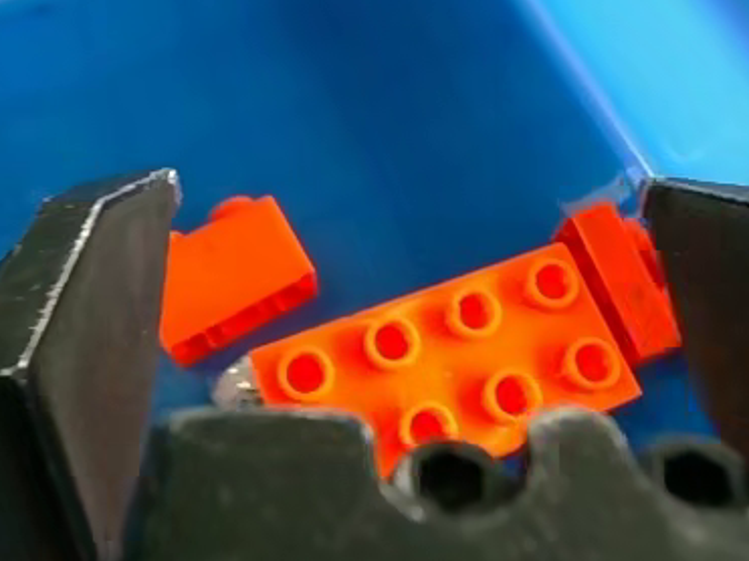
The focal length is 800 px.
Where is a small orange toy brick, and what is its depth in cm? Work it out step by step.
Location: (241, 271)
Edge pixels: (196, 231), (251, 330)
Size in the image = √((251 − 196)² + (330 − 231)²) = 113 px
True size ≈ 2.0 cm
Depth = focal length × true size ÷ size in the image = 800 × 2.0 ÷ 113 = 14.2 cm
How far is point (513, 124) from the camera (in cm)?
17.2
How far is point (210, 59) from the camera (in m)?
0.18
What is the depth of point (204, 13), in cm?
18.5
